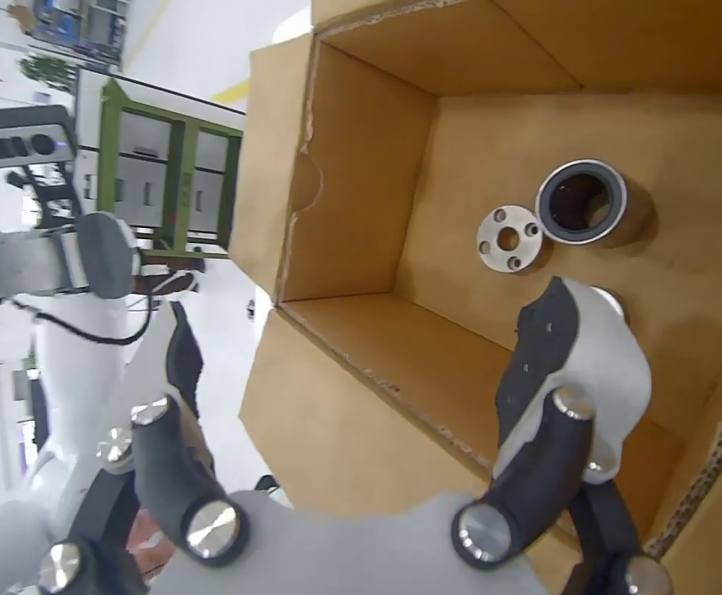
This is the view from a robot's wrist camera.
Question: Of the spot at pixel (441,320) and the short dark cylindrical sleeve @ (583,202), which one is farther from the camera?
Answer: My answer is the spot at pixel (441,320).

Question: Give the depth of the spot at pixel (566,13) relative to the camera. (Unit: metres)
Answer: It's about 0.167 metres away.

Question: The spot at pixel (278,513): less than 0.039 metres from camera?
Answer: no

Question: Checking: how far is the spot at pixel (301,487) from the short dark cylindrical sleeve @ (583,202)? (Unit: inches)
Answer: Around 11.5 inches.

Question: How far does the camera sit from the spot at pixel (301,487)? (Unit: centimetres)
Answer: It's 26.9 centimetres away.

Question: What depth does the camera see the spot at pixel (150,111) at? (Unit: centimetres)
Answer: About 145.4 centimetres.

